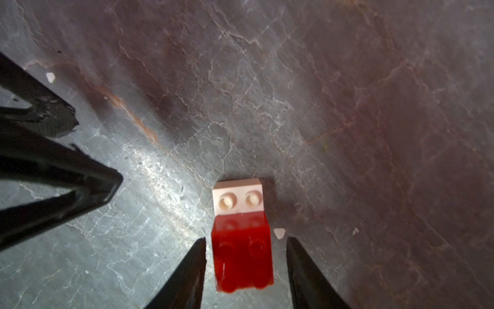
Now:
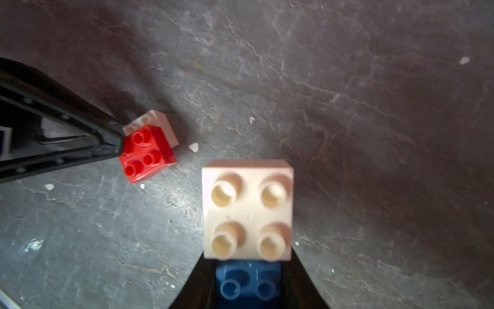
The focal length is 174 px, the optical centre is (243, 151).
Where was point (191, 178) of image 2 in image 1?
hidden
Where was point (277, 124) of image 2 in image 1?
[378, 247]
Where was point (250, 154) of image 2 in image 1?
[338, 267]
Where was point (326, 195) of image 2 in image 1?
out of view
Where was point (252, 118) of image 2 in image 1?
[356, 230]
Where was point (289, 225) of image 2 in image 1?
moved
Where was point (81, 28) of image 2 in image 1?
[192, 12]
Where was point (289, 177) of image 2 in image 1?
moved
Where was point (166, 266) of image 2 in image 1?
out of view
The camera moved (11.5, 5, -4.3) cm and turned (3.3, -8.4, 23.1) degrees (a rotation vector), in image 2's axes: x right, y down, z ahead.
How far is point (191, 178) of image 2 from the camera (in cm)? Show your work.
Same point in image 1: hidden, so can't triangulate
Depth ≈ 16.6 cm
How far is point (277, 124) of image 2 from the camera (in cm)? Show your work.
Same point in image 1: (378, 247)
Lens distortion: small, but non-square pixels can throw off triangulation
Depth ≈ 15.9 cm
